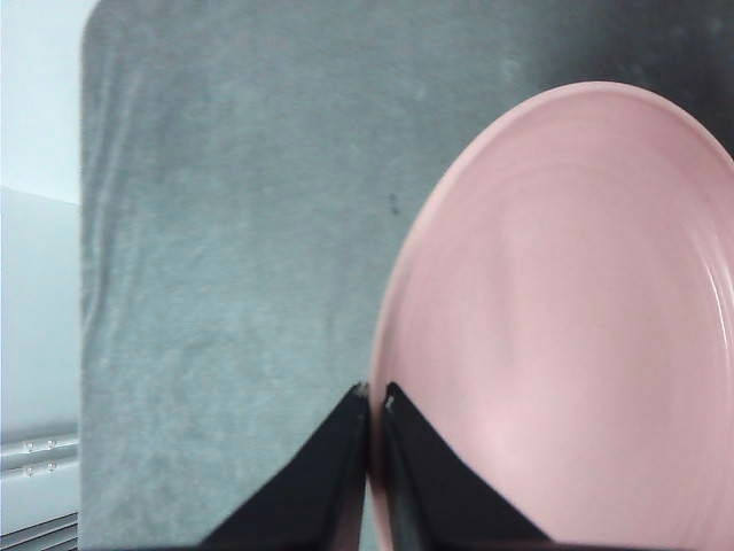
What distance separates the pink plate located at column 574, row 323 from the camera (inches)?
7.0in

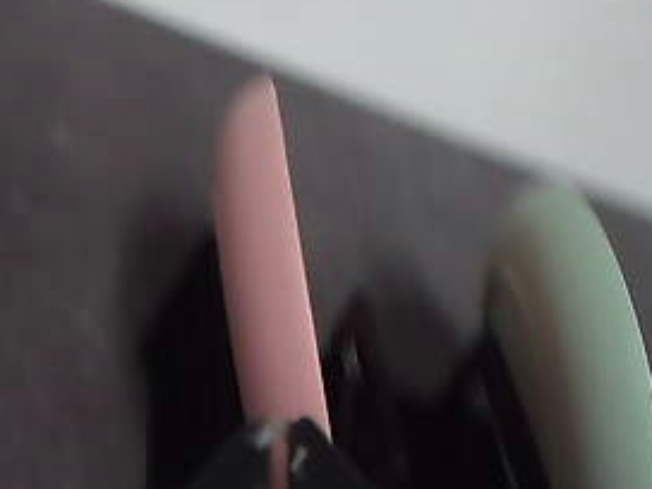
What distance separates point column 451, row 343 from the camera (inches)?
25.8in

